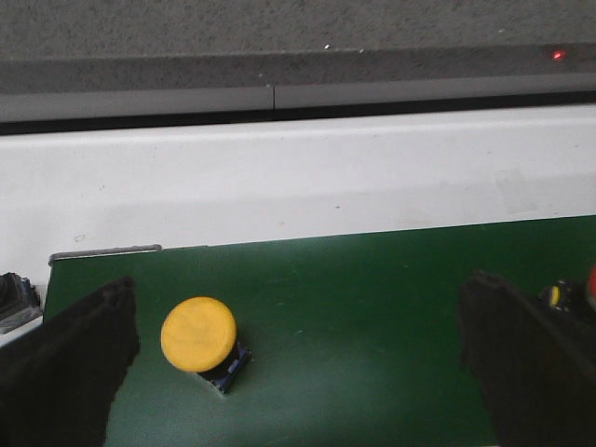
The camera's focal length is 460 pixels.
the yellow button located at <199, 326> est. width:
38 millimetres
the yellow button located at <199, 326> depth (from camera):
238 millimetres
